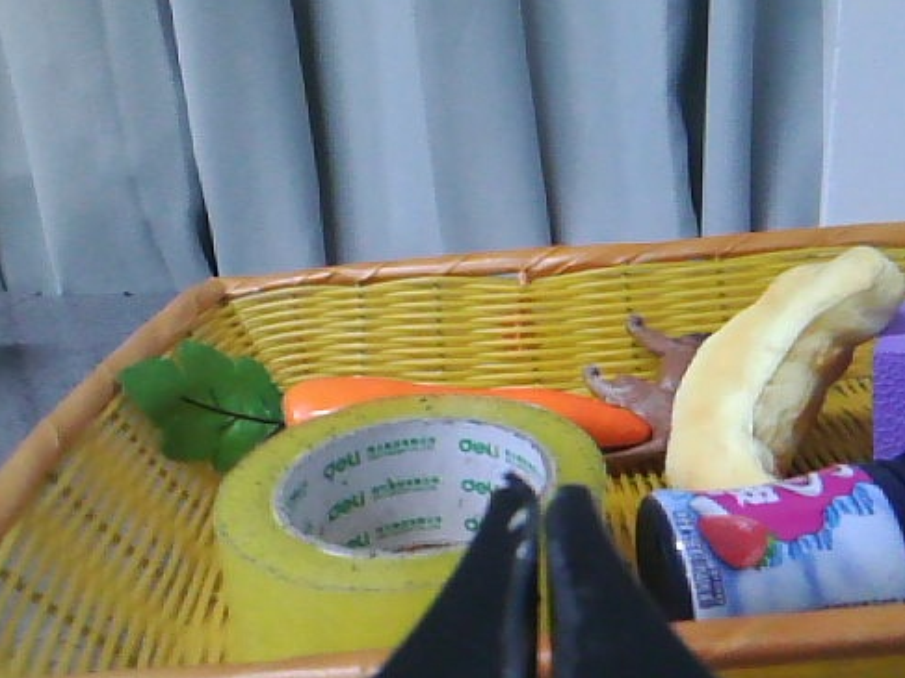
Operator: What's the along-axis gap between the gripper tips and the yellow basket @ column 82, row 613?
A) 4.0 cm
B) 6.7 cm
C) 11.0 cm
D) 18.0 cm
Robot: C) 11.0 cm
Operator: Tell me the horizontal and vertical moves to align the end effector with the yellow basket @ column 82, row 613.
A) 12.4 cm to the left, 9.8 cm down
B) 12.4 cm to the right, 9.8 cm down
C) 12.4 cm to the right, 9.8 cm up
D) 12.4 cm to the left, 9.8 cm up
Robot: A) 12.4 cm to the left, 9.8 cm down
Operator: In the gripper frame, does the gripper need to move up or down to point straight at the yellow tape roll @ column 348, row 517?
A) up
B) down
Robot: B) down
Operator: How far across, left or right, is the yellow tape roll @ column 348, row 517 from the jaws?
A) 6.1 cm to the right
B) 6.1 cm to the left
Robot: B) 6.1 cm to the left
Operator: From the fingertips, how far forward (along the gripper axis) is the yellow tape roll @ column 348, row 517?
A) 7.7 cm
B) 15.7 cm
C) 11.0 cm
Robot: B) 15.7 cm
